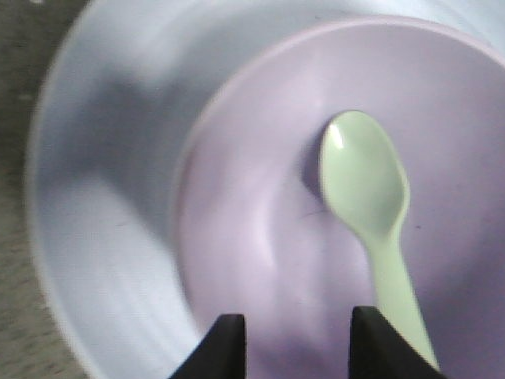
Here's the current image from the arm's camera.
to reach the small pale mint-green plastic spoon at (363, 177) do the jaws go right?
Yes.
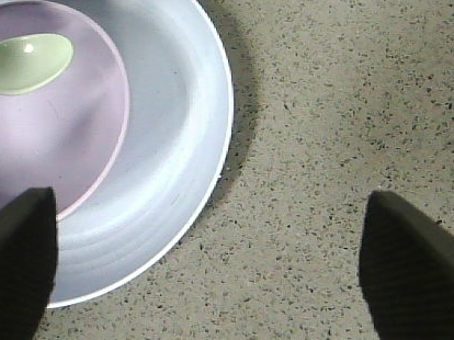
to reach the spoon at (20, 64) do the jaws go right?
No.
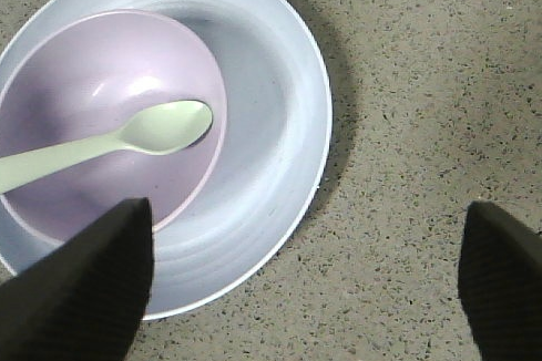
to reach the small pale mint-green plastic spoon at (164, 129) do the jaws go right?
No.
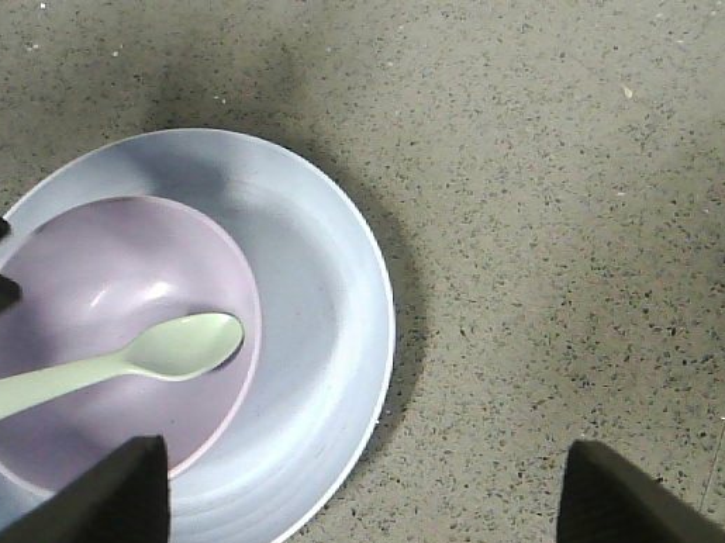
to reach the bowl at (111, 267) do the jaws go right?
No.
